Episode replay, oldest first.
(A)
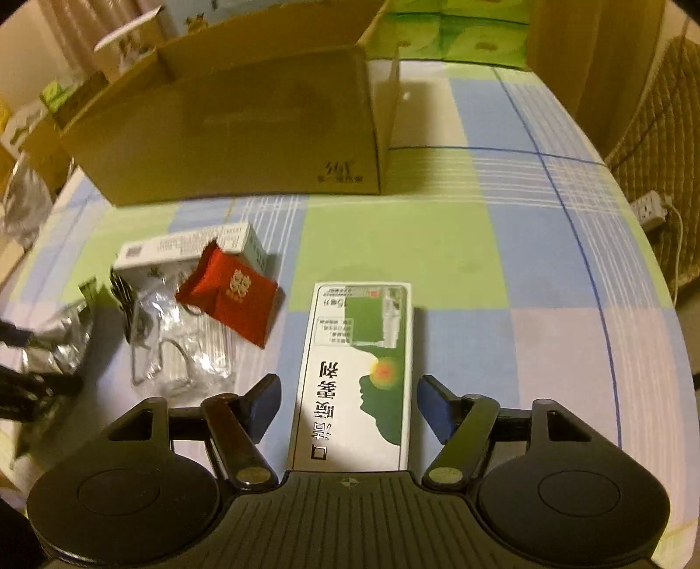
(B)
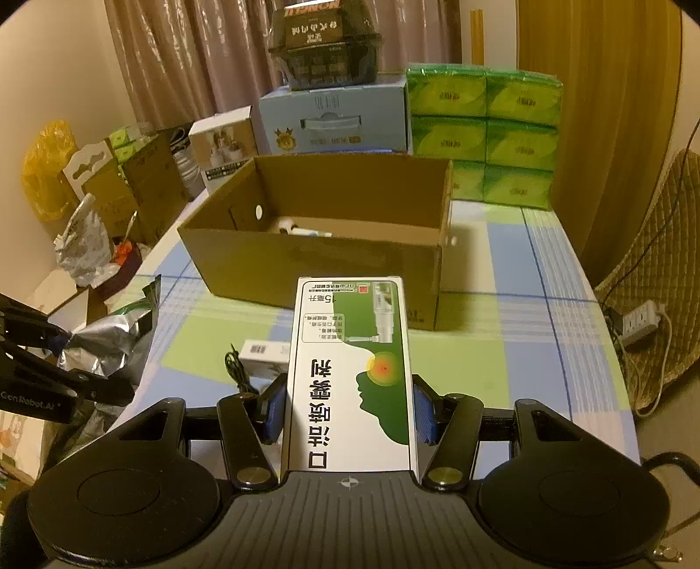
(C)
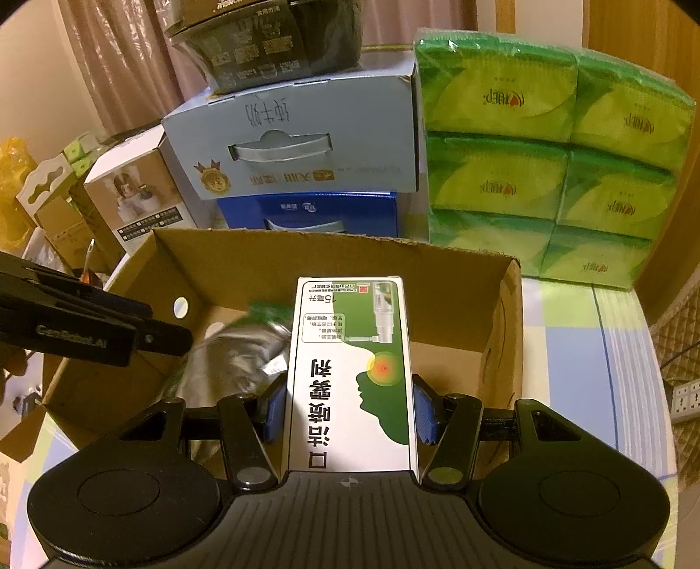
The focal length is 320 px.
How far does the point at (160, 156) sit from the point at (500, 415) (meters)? 0.421 meters
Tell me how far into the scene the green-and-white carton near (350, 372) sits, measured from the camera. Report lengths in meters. 0.128 meters
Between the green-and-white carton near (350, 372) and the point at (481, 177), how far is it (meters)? 0.225 meters
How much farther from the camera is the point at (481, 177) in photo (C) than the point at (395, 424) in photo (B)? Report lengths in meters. 0.146 meters
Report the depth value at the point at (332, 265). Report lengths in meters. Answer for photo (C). 0.252 meters
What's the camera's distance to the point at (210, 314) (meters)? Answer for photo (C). 0.371 meters
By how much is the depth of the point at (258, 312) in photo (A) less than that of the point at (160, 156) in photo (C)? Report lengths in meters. 0.118 meters
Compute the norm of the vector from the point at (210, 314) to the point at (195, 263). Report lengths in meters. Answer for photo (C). 0.084 meters
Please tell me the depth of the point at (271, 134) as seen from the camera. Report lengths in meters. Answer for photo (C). 0.284 meters
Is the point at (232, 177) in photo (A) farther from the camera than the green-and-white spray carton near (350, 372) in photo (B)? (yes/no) yes
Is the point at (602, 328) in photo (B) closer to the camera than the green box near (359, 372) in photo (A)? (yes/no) no
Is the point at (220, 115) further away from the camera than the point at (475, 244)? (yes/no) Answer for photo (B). yes
